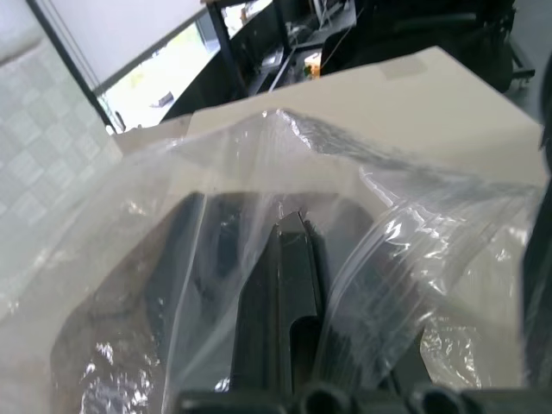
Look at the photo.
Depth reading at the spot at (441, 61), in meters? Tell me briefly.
0.461 meters, roughly.
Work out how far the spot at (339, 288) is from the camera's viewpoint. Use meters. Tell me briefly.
It's roughly 0.068 meters from the lens.
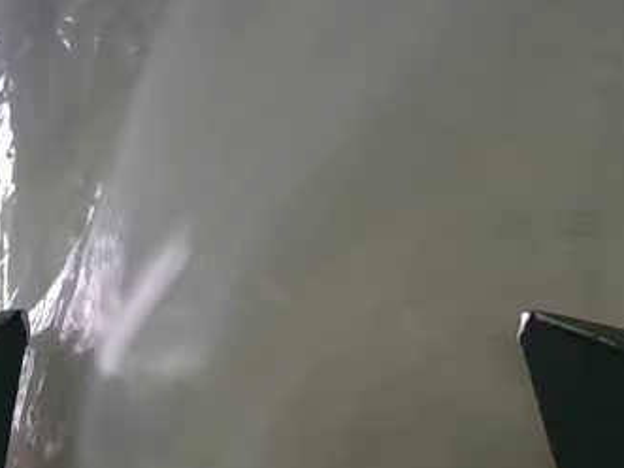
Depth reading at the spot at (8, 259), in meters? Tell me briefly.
0.126 meters, roughly.
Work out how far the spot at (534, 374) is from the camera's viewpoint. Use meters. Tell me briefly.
It's roughly 0.101 meters from the lens.
